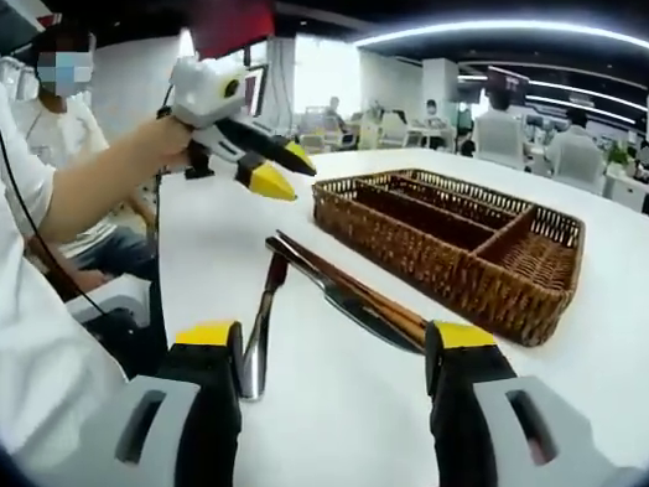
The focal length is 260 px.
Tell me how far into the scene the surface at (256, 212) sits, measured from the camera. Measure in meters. 0.424 m
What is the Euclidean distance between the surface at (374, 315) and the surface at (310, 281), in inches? 2.9 in
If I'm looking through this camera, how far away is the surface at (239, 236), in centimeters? 34.3 cm
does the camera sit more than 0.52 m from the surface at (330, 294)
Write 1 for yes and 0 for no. 0
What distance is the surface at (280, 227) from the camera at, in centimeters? 36.9 cm
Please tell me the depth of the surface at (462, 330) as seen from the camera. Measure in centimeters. 9.2 cm
